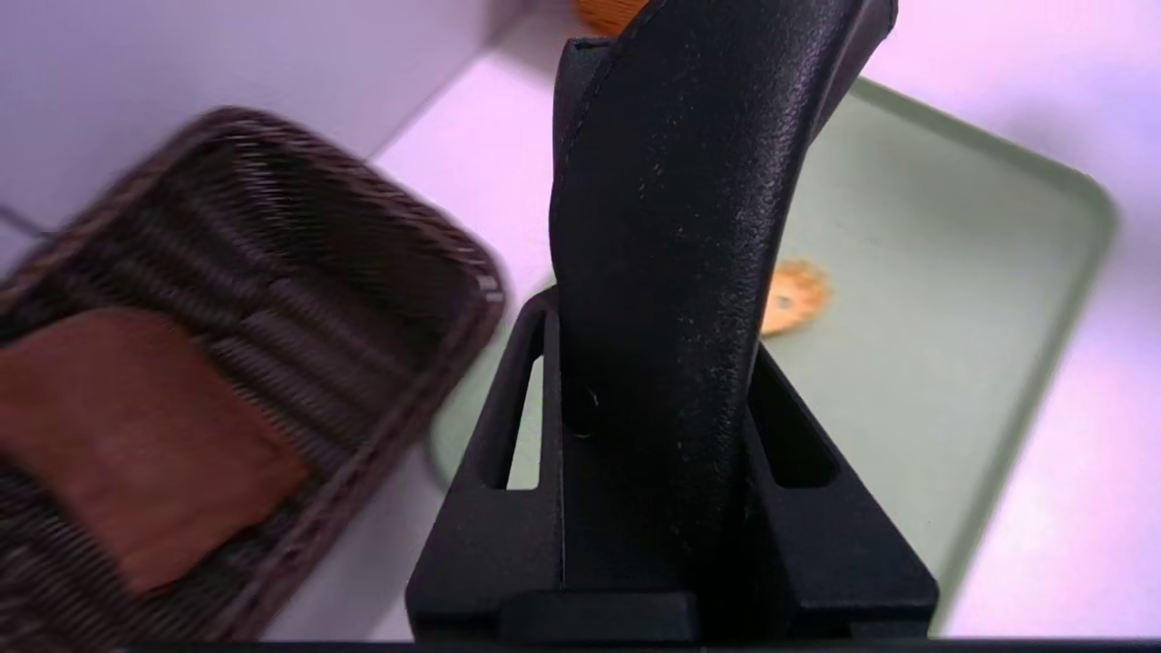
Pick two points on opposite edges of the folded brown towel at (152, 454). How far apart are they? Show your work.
True span ≈ 12.1 cm
Edge pixels: (37, 331), (230, 536)
Span in the image = sqrt((230 - 37)^2 + (536 - 331)^2) = 282 px
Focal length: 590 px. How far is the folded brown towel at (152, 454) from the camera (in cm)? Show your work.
Distance from the camera = focal length * true span / span in the image = 590 * 12.1 / 282 = 25.3 cm
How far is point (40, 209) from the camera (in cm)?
25.7
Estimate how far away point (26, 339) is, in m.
0.249
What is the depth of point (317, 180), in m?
0.290
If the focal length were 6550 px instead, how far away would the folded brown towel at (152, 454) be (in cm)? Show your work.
Distance from the camera = focal length * true span / span in the image = 6550 * 12.1 / 282 = 281.0 cm
